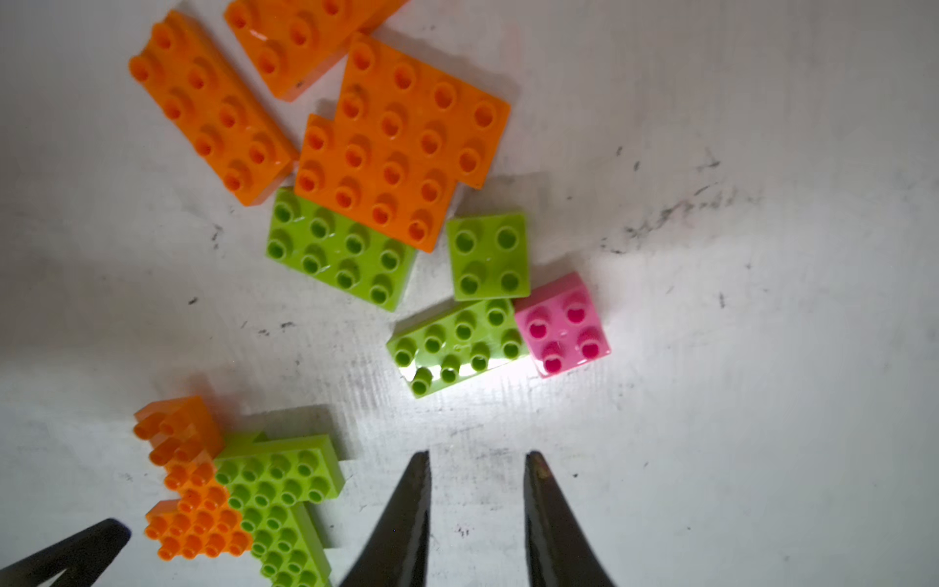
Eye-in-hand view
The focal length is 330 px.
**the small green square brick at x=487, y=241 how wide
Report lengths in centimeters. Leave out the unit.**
3.1

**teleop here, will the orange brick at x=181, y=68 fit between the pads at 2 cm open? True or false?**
false

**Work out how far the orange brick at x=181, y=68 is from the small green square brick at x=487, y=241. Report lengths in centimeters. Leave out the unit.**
14.1

